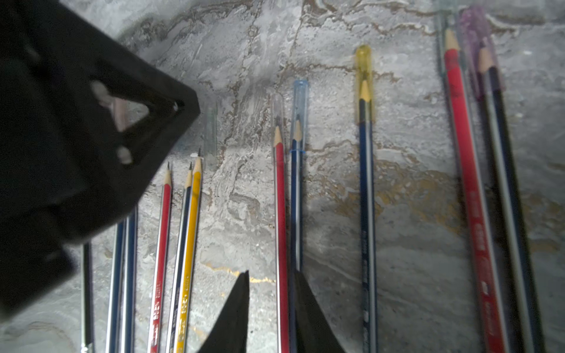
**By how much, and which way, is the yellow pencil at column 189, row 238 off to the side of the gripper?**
left by 0.06 m

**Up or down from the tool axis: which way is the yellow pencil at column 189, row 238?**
down

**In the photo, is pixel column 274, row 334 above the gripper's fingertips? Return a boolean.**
false

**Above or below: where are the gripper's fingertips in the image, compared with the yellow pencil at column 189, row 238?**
below

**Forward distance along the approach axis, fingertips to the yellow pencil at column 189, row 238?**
about 0.05 m

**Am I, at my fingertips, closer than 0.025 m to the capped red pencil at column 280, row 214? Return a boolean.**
false

